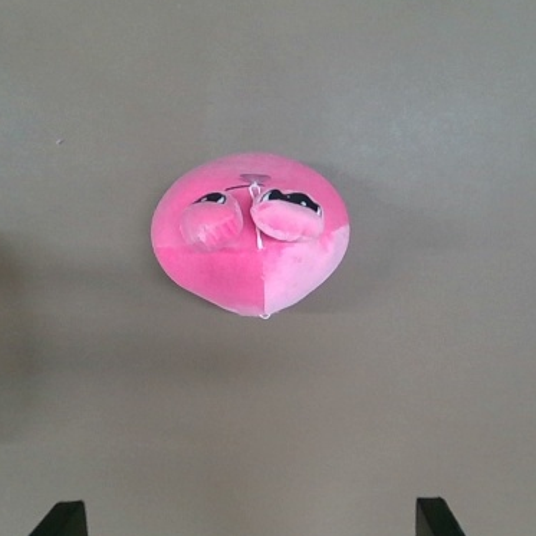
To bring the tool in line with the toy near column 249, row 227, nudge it left.
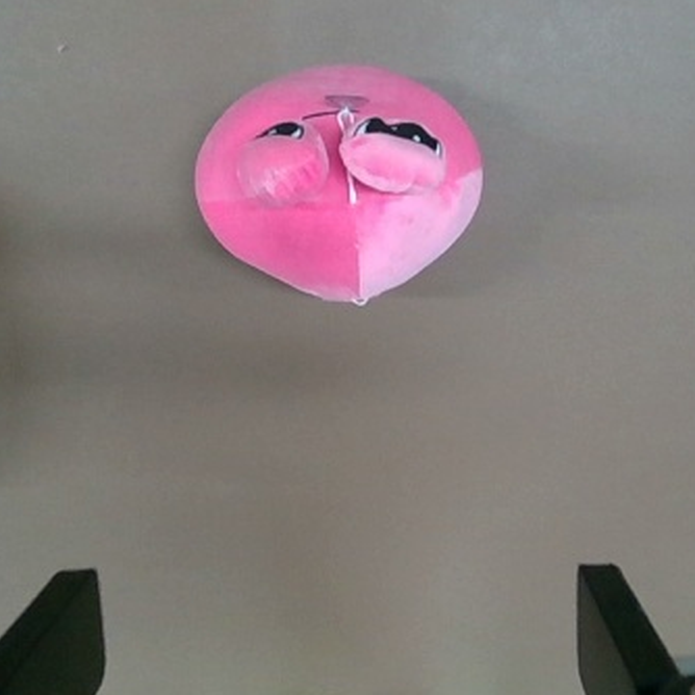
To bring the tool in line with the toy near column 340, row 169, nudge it left.
